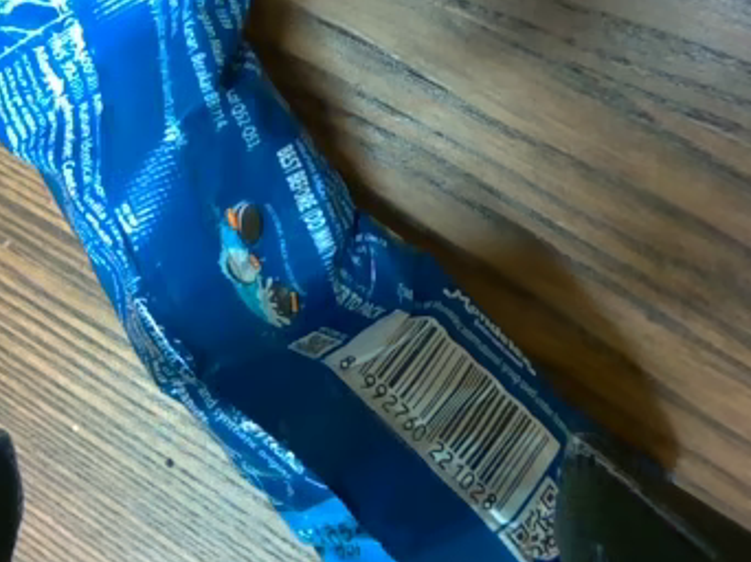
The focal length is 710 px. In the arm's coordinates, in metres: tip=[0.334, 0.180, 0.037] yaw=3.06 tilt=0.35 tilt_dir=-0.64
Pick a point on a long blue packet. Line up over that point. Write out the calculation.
Long blue packet: at (365, 391)
Where the gripper would land: (282, 468)
Offset right in the image ≈ 0.008 m
Offset up in the image ≈ 0.008 m
Image right, in the arm's axes = (cos(yaw), sin(yaw)) = (cos(3.06), sin(3.06)) = (-0.997, 0.082)
Image up, in the arm's axes = (-sin(yaw), cos(yaw)) = (-0.082, -0.997)
Move = offset right × image right + offset up × image up = 0.008 × (-0.997, 0.082) + 0.008 × (-0.082, -0.997) = (-0.009, -0.007) m
New position = tip + move = (0.334, 0.180) + (-0.009, -0.007) = (0.325, 0.173) m
Distance to move = √((-0.009)² + (-0.007)²) = 0.011 m
Lined up already (within 0.02 m)? 0.011 < 0.02, so yes
